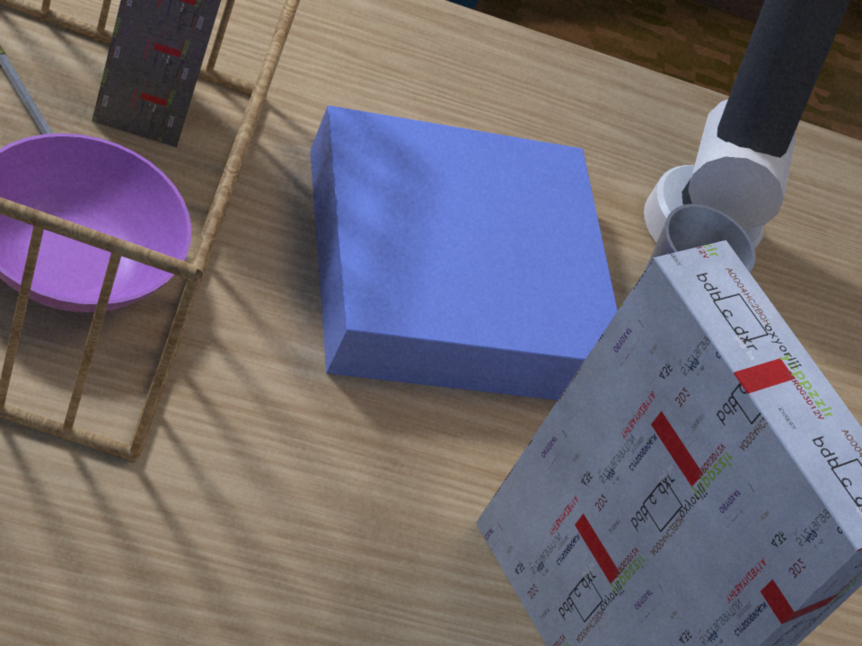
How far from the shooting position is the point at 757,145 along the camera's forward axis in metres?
1.305

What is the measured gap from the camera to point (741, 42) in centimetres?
274.2

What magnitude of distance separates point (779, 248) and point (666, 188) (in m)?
0.133

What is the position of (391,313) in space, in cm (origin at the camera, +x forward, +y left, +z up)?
(117.5, 2.9, 0.7)

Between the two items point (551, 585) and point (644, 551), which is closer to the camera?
point (644, 551)

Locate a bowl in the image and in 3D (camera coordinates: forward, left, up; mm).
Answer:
(94, 201), at (1204, 252, 91)

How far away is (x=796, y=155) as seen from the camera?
1.541 m

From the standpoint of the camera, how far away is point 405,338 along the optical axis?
1167 mm

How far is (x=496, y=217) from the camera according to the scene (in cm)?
127.2

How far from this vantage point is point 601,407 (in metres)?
1.002

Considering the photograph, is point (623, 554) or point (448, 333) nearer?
point (623, 554)

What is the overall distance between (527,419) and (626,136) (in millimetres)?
362

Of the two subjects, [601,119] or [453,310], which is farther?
[601,119]

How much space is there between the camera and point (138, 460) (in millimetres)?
1093

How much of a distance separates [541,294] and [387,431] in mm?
165

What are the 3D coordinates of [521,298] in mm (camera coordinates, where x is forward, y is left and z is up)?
(1227, -69, 19)

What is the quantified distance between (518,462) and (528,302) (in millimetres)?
175

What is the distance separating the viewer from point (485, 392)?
48.47 inches
